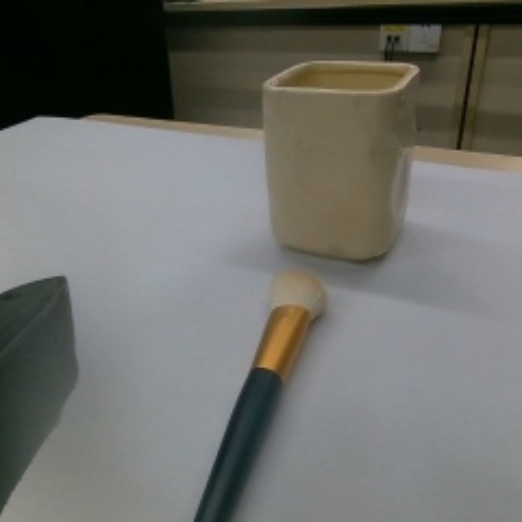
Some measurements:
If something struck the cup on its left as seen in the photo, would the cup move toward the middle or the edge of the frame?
the edge

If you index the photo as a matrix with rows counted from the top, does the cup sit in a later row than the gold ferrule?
no

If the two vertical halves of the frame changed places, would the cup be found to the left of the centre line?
yes

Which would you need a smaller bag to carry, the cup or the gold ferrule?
the gold ferrule

